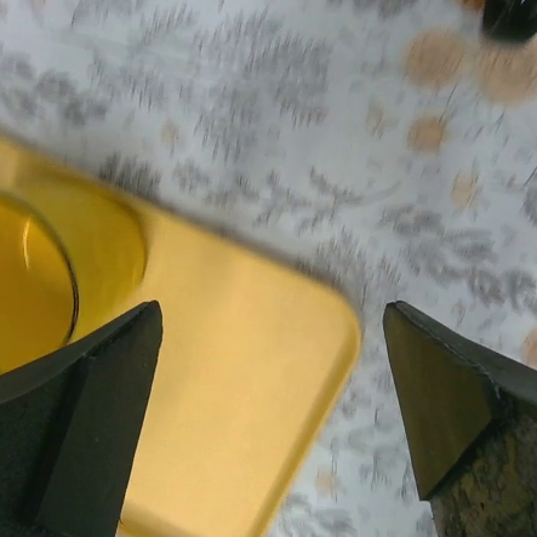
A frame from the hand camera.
how far left-right is the black handle at x=516, y=18 relative to the hand
A: 3 inches to the right
B: 3 inches to the left
A
What is the depth value of the black handle at x=516, y=18?
A: 12 inches
B: 22 inches
C: 7 inches
C
